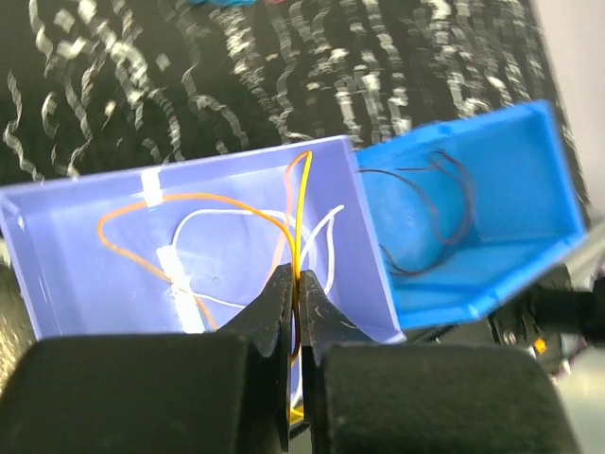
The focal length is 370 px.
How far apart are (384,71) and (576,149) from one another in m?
0.437

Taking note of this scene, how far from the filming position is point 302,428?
319 millimetres

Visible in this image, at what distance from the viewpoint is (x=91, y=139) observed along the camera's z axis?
265mm

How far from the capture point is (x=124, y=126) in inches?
10.90

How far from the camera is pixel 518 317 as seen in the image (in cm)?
47.8

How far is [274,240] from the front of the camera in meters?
0.322

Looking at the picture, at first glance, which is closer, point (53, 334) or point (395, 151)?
point (53, 334)

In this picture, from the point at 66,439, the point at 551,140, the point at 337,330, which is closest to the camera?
the point at 66,439

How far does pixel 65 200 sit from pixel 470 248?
417 mm

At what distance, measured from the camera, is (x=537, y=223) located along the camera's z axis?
0.407 m

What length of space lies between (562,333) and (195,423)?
22.34 inches

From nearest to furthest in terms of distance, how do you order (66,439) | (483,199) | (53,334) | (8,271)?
(66,439)
(53,334)
(8,271)
(483,199)

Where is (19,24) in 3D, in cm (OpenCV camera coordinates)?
(-19.5, -14.2, 25.1)

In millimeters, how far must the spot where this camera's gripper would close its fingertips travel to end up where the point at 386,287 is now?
164

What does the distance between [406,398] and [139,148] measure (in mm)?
290

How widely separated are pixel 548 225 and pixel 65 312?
456mm

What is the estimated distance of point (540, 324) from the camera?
487 mm

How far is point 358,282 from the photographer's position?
1.057 ft

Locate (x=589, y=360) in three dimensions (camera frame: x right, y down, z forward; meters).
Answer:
(0.026, 0.012, 0.033)

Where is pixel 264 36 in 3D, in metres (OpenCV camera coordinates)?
(-0.038, -0.184, 0.347)

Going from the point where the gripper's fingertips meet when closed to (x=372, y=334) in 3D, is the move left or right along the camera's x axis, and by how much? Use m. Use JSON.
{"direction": "right", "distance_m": 0.017}

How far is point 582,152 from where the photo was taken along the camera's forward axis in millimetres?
641

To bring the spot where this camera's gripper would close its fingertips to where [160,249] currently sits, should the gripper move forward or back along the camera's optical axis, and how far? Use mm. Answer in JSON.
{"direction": "forward", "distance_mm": 126}

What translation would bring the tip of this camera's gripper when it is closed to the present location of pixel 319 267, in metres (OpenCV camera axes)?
(0.016, 0.015, 0.192)

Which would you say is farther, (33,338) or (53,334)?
(33,338)

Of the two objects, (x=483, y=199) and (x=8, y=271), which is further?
(x=483, y=199)

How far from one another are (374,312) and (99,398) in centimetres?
29.9
